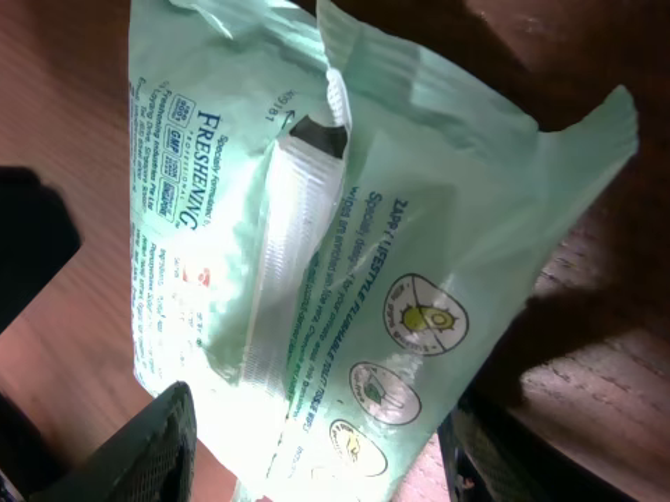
- pixel (306, 176) depth: 6 centimetres
- pixel (261, 232) depth from viewpoint: 7 centimetres
- pixel (232, 432) → pixel (609, 328) length: 8 centimetres
- measured depth of pixel (380, 219): 6 centimetres
- camera range to pixel (612, 285): 7 centimetres
- pixel (232, 432) depth from viewpoint: 10 centimetres
